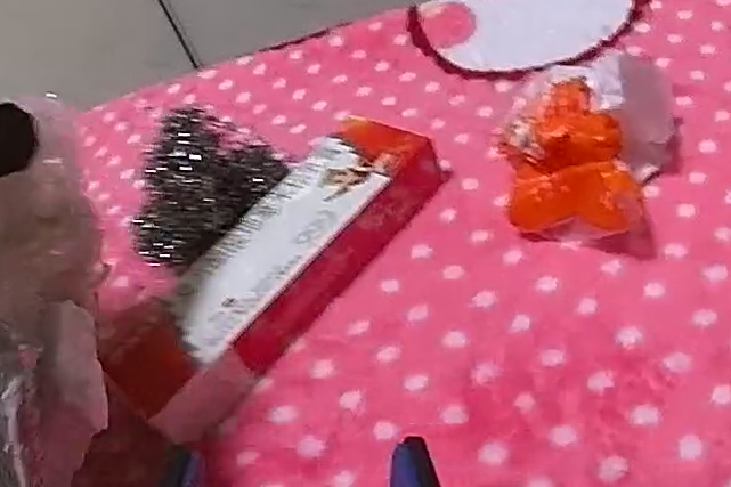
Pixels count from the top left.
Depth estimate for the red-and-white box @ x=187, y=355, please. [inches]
around 8.4 inches
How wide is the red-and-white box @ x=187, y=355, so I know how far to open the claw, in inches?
around 1.6 inches
